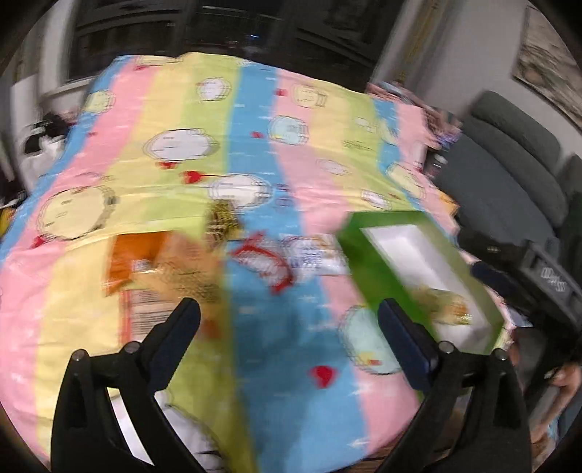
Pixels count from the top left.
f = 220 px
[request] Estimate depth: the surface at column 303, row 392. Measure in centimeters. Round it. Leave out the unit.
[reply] 17
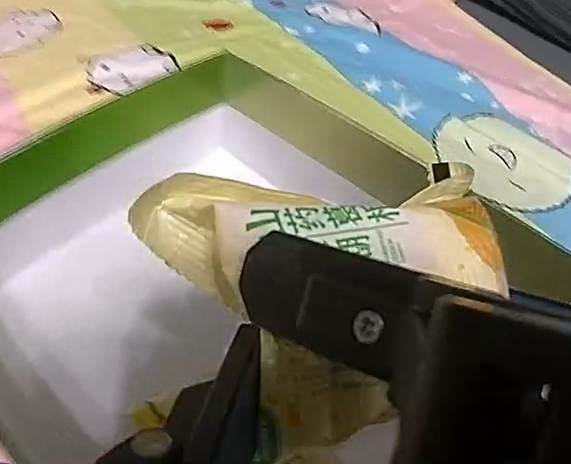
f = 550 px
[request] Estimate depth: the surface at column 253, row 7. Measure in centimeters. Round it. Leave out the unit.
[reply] 48
